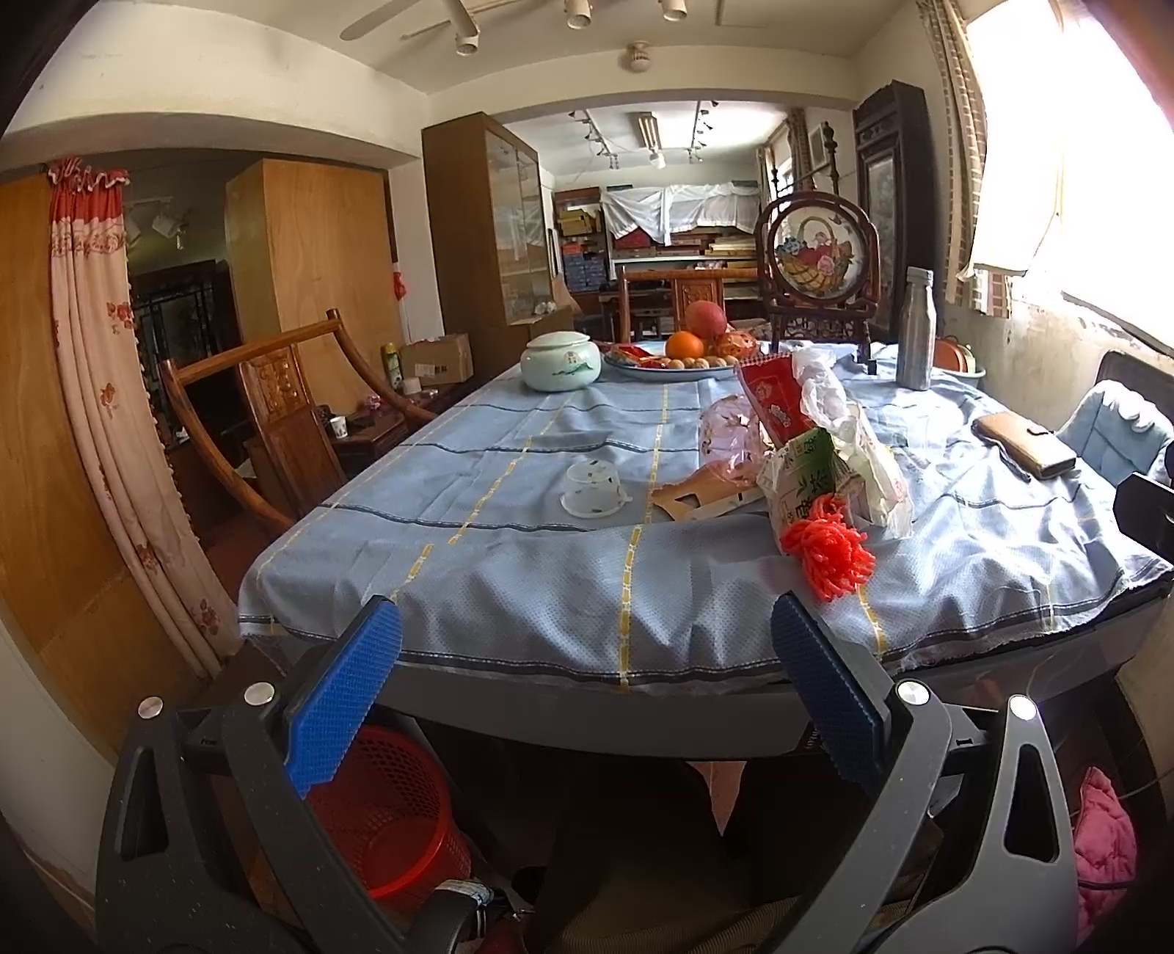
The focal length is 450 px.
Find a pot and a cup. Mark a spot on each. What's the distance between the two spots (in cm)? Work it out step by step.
Pot: at (560, 359), depth ~ 71.6 cm
Cup: at (593, 492), depth ~ 41.1 cm
Offset across the image ~ 20.5 cm
Depth offset = 71.6 - 41.1 = 30.5 cm
Distance = sqrt(offset across the image**2 + depth offset**2) = sqrt(20.5**2 + 30.5**2) = 36.7 cm
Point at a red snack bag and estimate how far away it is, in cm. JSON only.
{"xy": [772, 389], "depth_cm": 35.2}
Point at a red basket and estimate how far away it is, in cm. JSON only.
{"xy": [385, 809], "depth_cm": 37.1}
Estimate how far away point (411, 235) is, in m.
2.391
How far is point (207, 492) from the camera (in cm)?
234.9
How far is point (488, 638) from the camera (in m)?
0.250
